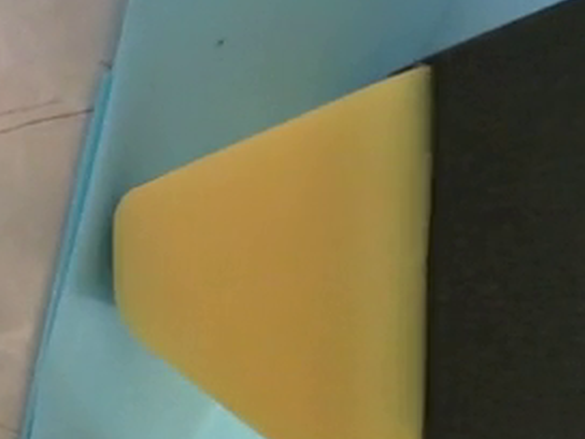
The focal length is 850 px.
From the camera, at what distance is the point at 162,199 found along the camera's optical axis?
0.08 meters

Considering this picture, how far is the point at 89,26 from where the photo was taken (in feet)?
0.29

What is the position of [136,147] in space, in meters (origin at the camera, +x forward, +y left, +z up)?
(0.094, 0.018, 0.008)

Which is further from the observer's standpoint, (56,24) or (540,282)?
(56,24)

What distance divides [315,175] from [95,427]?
43 mm

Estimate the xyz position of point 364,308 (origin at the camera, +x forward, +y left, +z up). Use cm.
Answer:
(6.5, -0.5, -0.7)

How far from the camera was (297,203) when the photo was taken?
0.07m

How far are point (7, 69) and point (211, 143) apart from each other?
28 millimetres

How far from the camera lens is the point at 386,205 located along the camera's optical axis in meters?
0.06

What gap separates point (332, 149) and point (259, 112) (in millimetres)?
42

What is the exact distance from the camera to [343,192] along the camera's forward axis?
6.6 centimetres

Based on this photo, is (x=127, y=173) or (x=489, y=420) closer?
(x=489, y=420)

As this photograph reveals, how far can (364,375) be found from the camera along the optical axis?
0.07 m

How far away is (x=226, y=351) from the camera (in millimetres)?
76

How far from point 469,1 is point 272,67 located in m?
0.04

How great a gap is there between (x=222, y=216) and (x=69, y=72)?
26 mm

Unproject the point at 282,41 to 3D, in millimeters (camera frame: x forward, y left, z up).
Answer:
(109, 2, 22)

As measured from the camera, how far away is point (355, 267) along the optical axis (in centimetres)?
6.5

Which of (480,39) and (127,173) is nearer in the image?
(480,39)

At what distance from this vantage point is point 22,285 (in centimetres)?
8.5
